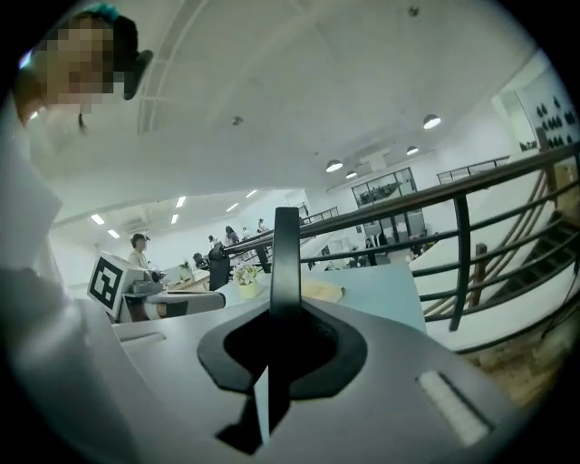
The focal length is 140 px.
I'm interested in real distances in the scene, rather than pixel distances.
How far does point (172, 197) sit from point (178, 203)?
2350mm

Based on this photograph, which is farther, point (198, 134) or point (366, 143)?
point (366, 143)

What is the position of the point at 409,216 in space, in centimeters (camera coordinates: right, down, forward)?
(560.4, -60.8, 518.6)

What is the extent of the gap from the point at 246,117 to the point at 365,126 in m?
3.546

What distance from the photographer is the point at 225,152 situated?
96.03 inches

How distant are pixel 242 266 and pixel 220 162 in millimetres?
2562

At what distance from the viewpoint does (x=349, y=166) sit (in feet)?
17.371

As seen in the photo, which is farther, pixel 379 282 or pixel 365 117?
pixel 365 117

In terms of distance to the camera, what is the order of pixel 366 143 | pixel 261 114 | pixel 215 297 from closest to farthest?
pixel 215 297, pixel 261 114, pixel 366 143

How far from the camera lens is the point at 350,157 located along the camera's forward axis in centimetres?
494.4

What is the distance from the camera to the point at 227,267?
132.3 centimetres

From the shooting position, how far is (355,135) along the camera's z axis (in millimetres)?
3719

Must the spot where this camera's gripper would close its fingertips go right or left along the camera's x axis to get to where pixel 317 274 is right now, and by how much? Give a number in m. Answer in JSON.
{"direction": "right", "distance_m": 0.162}

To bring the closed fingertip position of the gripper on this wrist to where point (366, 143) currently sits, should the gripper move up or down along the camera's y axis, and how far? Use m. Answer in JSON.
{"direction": "up", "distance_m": 3.262}

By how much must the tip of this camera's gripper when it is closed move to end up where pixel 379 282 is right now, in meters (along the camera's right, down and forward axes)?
(0.348, 0.149, 0.340)

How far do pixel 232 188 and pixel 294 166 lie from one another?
7.254 feet

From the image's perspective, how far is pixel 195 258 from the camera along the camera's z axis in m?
5.166

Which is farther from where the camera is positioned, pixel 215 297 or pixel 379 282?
pixel 379 282

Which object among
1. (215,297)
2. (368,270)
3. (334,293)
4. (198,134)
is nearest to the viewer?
(215,297)

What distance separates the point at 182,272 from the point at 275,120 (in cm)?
333.4

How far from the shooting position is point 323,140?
3.651m

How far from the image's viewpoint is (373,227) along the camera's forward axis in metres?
6.319

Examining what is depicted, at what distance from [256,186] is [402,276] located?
3.359m

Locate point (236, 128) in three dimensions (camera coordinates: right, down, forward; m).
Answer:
(-1.068, -2.064, 2.326)

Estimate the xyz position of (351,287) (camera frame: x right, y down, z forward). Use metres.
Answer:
(0.244, 0.231, 0.488)

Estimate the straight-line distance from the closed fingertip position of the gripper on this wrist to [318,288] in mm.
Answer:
444

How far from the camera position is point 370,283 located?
1.532ft
